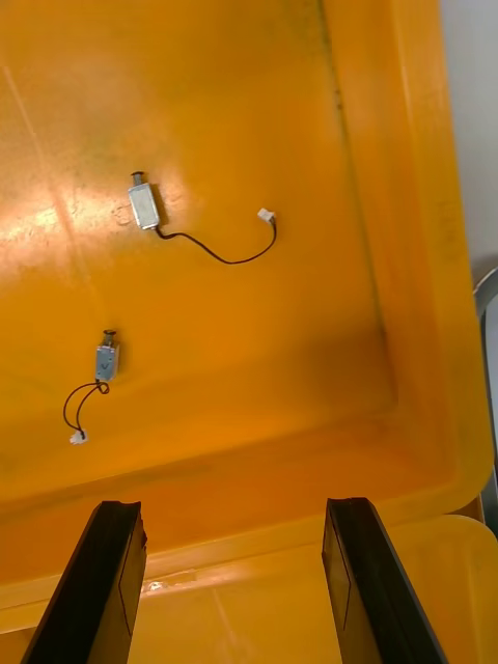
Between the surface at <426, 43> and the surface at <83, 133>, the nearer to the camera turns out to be the surface at <426, 43>.
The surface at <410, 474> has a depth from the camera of 0.200 m.
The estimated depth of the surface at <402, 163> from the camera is 0.155 m.
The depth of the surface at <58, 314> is 0.231 m.
